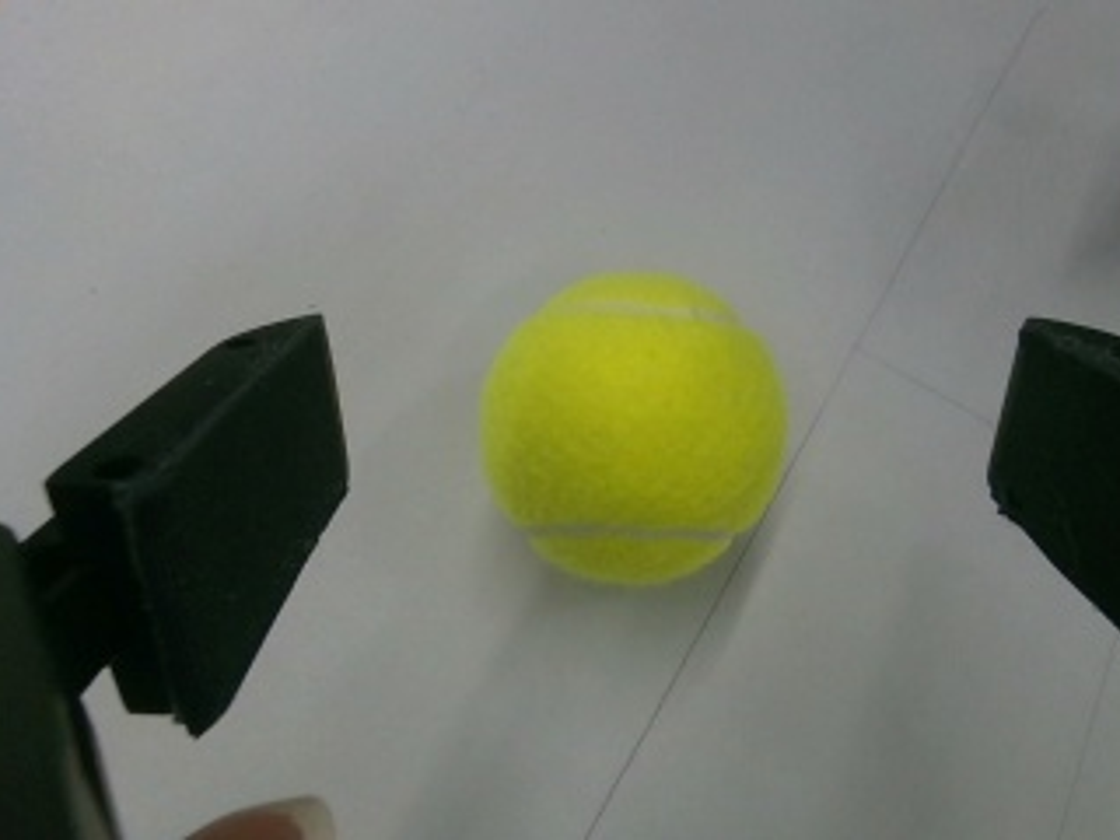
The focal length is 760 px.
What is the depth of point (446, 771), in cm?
16.5
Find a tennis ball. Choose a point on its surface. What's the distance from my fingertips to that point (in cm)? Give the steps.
Where the fingertips would meet: pixel (653, 387), depth: about 10.8 cm
Tennis ball: pixel (631, 404), depth: about 13.7 cm
Forward = object depth - fingertip depth = 13.7 - 10.8 = 2.9 cm
Right of the fingertips: about -0.3 cm
Down from the fingertips: about 0.2 cm
Straight-line distance = sqrt(forward^2 + right^2 + down^2) = sqrt(2.9^2 + (-0.3)^2 + 0.2^2) = 2.9 cm
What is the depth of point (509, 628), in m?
0.18
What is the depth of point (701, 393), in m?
0.14
